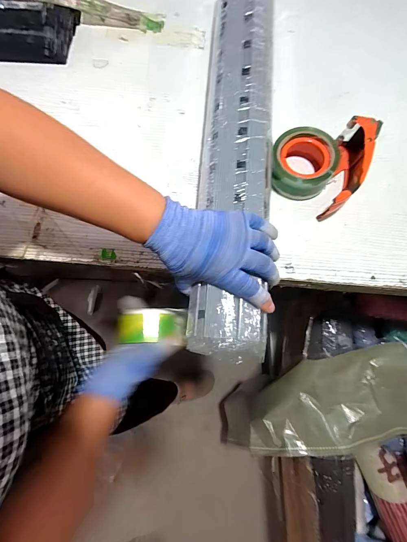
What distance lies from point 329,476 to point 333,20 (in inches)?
37.53

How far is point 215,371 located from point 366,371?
668mm

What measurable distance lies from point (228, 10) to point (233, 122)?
0.680 feet

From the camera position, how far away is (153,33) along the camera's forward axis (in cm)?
54.9

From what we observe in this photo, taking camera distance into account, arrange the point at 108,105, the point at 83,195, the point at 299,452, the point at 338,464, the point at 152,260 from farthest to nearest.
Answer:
1. the point at 338,464
2. the point at 299,452
3. the point at 108,105
4. the point at 152,260
5. the point at 83,195

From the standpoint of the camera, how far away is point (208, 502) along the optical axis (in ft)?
3.895

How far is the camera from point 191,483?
119.6 centimetres

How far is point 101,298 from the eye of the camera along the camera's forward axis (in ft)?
4.051

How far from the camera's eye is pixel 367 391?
0.616 m

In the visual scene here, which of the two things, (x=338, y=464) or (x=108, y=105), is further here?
(x=338, y=464)

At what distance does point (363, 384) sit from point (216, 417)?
0.661 metres

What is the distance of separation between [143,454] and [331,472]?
0.800 meters

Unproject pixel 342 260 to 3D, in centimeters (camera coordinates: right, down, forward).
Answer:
(20.9, -1.6, 44.6)

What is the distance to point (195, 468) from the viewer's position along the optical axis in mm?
1206

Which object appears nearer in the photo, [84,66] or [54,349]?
[54,349]

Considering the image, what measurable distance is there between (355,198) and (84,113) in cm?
46.8

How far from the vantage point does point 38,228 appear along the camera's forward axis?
448 millimetres

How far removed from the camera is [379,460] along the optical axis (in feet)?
2.417

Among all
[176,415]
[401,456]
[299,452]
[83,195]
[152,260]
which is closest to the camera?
[83,195]

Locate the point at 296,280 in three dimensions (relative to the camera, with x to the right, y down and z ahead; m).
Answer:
(0.139, 0.014, 0.440)

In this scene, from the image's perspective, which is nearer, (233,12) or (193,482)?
(233,12)

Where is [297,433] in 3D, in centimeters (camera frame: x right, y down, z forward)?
(19.5, 33.7, 61.2)

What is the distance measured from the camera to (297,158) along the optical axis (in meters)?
0.487
